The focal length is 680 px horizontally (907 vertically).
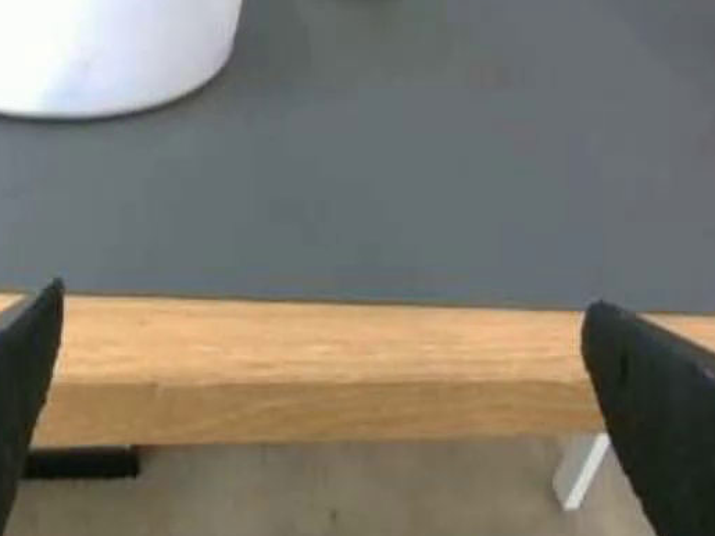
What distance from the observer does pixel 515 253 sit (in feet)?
0.988

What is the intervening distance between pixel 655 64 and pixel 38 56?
16.42 inches

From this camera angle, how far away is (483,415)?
253 mm

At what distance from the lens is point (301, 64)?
1.292 feet

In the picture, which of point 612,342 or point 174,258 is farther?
point 174,258

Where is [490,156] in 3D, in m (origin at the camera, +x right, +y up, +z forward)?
(0.066, 0.042, 0.360)

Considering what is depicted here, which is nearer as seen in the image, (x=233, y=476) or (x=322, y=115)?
(x=322, y=115)

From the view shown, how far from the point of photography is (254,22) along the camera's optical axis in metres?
0.425

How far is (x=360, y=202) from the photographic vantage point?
304mm

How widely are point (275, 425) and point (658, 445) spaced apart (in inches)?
5.60

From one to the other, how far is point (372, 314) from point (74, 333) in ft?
0.349

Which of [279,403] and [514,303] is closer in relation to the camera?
[279,403]

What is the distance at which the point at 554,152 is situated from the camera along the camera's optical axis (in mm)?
377

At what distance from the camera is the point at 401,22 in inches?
18.69

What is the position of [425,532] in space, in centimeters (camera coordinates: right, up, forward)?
(12.0, -35.9, 123.0)

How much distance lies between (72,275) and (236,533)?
0.975m

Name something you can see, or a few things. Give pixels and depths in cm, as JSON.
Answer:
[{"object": "mat", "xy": [381, 145], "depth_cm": 34.4}]

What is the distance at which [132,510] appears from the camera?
1.117 metres
